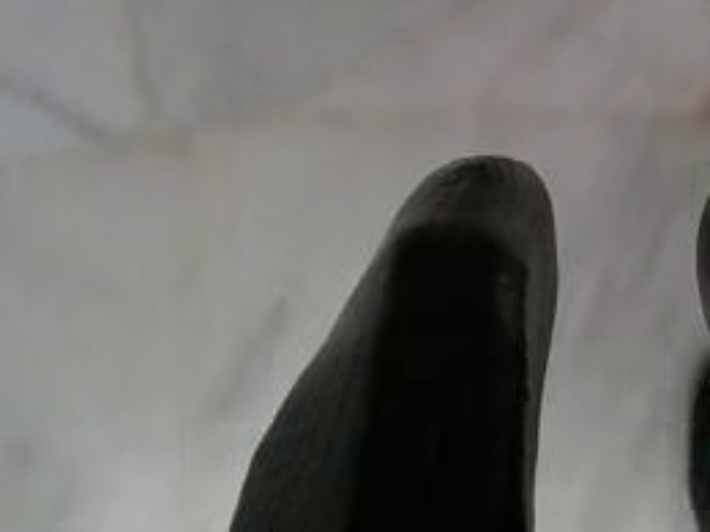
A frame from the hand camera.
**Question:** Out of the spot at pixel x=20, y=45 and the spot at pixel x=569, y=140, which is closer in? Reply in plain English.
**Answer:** The closer one is the spot at pixel x=569, y=140.

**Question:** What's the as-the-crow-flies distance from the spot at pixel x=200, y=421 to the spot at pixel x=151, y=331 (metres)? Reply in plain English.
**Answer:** Best guess: 0.069m.

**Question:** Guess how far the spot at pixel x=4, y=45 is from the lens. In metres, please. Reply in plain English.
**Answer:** Depth: 0.834m.

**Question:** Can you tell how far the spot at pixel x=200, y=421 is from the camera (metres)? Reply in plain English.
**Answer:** Depth: 0.778m.

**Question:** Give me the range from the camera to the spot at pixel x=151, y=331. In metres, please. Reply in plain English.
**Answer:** Somewhere near 0.786m.

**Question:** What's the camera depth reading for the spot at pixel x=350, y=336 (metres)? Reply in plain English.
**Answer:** That's 0.072m.

